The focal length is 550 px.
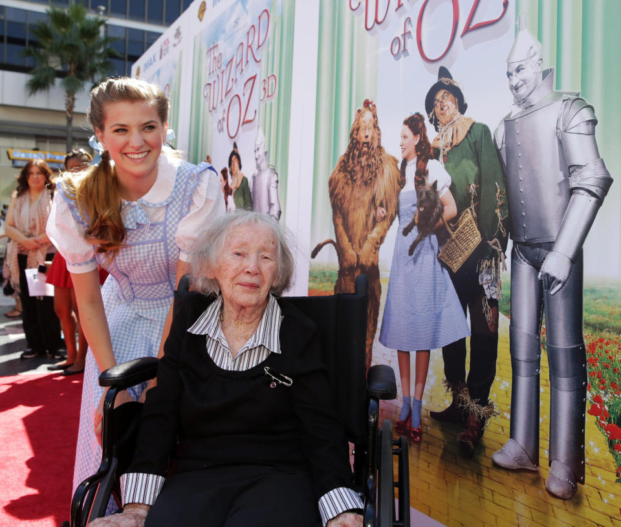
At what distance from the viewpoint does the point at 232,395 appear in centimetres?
145

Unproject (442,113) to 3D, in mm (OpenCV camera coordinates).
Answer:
(502, -569, 2088)

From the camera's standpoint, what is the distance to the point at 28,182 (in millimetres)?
5441

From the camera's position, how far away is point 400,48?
90.9 inches

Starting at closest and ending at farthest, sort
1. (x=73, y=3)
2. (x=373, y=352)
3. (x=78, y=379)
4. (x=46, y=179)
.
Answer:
(x=373, y=352)
(x=78, y=379)
(x=46, y=179)
(x=73, y=3)

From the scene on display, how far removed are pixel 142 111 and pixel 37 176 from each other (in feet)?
14.0

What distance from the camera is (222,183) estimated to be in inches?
169

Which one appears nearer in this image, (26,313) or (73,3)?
(26,313)

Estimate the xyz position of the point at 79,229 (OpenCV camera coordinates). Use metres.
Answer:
(-0.75, -0.11, 1.78)

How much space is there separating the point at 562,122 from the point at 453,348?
0.87 m

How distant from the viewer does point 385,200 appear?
7.88ft

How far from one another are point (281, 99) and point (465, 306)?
6.23ft

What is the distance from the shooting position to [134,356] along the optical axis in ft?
6.10

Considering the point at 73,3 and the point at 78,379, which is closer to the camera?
the point at 78,379

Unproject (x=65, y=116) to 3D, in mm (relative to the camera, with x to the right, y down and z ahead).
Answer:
(-9746, -5830, 21859)

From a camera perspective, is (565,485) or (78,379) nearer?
(565,485)

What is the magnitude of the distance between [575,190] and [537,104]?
314mm

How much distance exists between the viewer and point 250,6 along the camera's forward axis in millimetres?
3852

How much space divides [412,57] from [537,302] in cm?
112

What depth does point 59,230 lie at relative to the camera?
179 centimetres

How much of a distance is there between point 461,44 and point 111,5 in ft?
76.3

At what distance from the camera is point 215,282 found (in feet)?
5.51

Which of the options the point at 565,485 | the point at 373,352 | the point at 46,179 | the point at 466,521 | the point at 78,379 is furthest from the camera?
the point at 46,179
